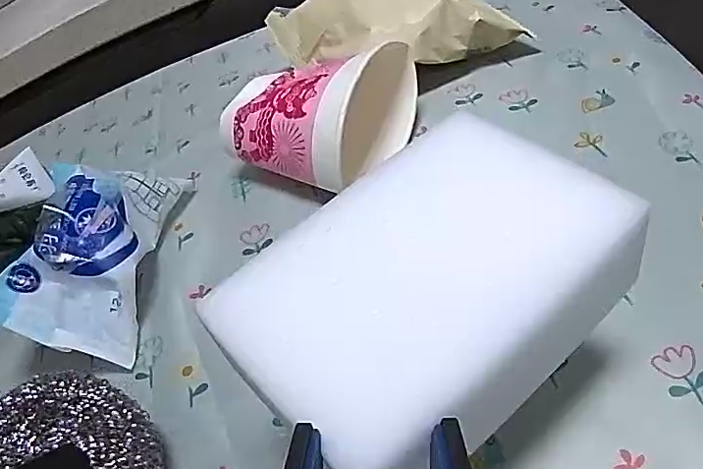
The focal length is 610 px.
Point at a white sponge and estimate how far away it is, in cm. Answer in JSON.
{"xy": [424, 300], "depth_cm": 13.6}
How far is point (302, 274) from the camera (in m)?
0.149
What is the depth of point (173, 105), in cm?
41.7
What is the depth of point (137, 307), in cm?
27.9
